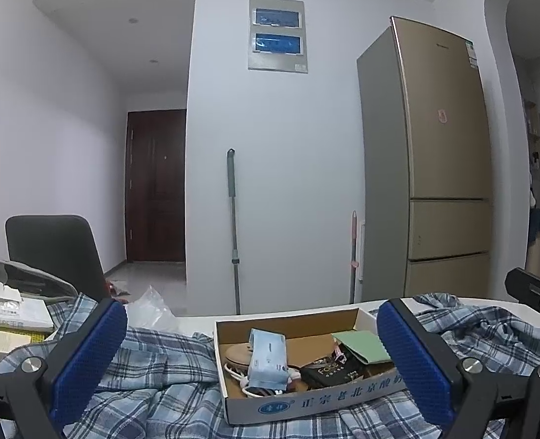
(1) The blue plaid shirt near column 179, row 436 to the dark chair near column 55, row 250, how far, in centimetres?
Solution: 85.4 centimetres
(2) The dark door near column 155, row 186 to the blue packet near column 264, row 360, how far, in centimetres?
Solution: 400.0 centimetres
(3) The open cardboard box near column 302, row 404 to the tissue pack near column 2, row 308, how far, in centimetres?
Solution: 42.1 centimetres
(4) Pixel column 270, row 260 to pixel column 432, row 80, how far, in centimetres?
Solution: 116.1 centimetres
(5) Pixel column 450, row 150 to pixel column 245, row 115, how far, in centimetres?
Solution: 100.5 centimetres
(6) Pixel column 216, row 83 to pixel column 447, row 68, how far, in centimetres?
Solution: 115.8 centimetres
